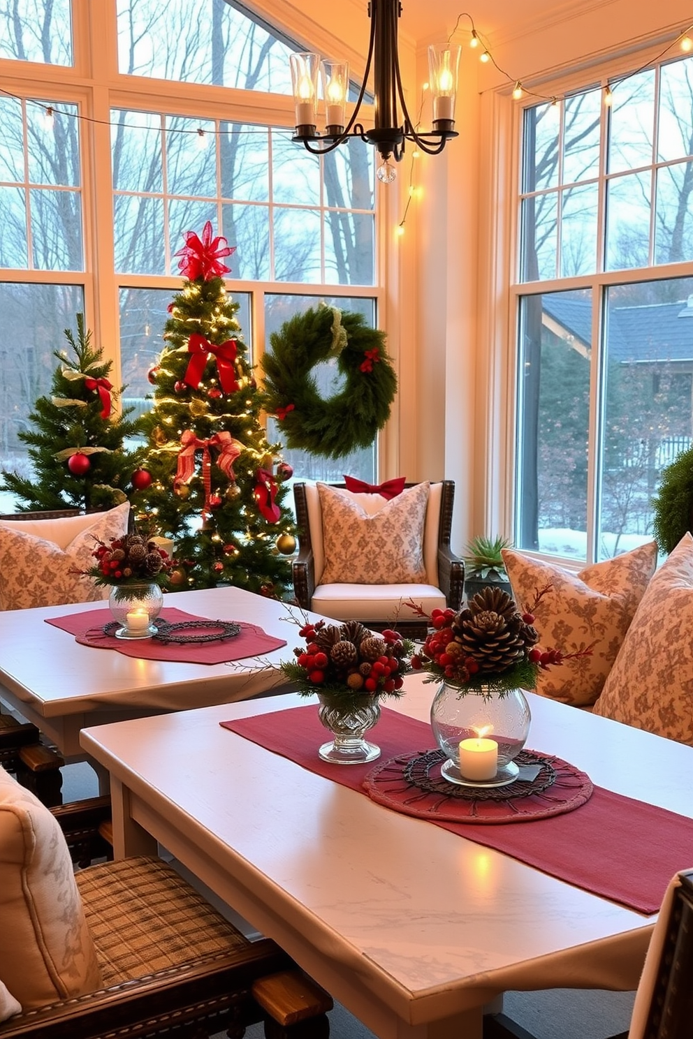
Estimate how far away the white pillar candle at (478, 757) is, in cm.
169.1
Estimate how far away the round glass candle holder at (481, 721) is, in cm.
167.9
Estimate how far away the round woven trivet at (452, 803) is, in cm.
166.0
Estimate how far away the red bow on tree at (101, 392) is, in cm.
494.5
